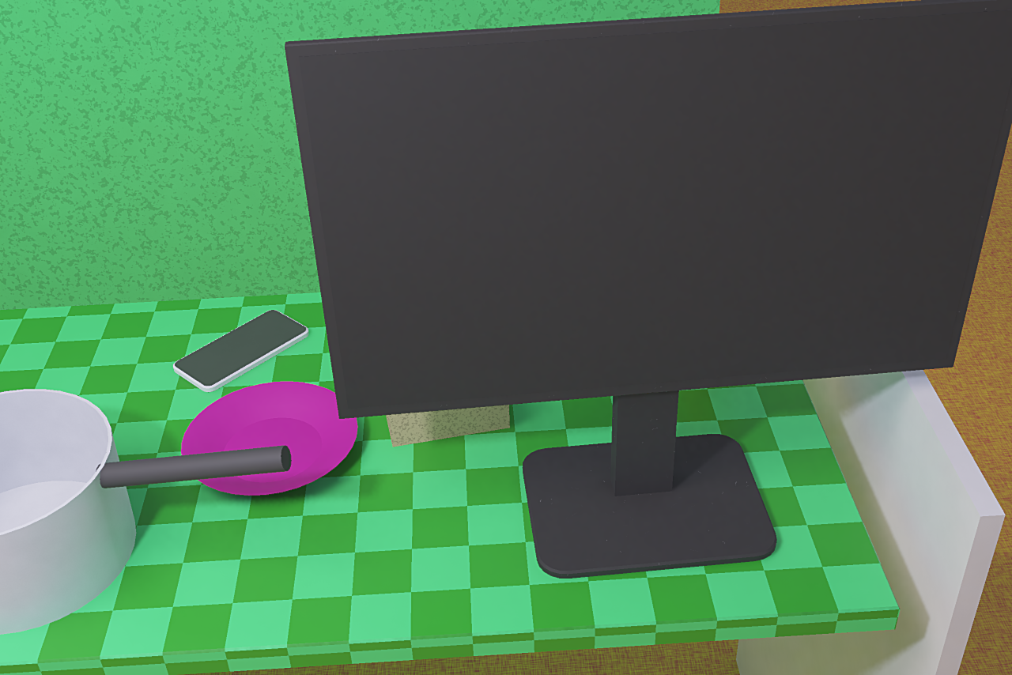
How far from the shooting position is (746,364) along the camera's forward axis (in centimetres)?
102.5

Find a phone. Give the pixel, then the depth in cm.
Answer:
(240, 350), 132.9 cm

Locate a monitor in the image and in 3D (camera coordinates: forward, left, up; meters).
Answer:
(649, 234), at (0.937, -0.115, 0.082)

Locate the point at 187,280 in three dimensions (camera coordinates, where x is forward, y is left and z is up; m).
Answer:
(1.827, 0.495, 0.088)

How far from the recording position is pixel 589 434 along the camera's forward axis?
1.21 meters

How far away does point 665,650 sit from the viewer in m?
1.93

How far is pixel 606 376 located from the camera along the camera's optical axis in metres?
1.02

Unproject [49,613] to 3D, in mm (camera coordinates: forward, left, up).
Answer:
(1016, 395, -239)

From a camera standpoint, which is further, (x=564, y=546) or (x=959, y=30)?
(x=564, y=546)

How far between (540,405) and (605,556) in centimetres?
23.4

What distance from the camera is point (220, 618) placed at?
102.0 centimetres

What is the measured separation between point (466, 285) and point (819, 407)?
58.1cm

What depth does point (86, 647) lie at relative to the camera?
999 mm

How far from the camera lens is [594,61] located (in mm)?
848

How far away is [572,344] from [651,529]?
0.21 m

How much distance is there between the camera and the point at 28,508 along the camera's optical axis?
1.13 metres

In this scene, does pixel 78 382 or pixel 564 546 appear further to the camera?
pixel 78 382

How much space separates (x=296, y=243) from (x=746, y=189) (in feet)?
3.33

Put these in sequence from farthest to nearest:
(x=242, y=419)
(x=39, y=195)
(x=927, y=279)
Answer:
(x=39, y=195) > (x=242, y=419) > (x=927, y=279)
